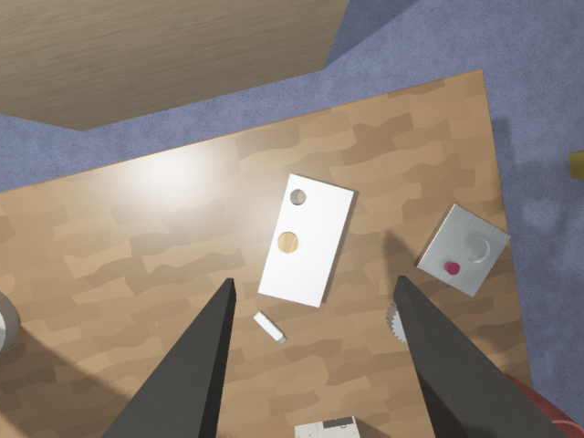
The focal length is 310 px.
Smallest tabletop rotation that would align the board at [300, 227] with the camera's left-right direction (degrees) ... 75
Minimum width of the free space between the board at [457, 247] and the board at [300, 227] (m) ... 0.097
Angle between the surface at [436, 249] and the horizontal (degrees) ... 0
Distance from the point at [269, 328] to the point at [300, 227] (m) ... 0.126
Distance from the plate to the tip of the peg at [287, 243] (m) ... 0.009
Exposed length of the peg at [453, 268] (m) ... 0.007
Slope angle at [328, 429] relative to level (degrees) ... 90
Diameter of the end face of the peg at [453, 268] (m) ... 0.015
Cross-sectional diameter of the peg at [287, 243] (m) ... 0.022
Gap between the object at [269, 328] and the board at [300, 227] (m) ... 0.027
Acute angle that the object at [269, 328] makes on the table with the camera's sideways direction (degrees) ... 48
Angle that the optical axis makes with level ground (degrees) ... 82
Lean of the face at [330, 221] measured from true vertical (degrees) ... 90
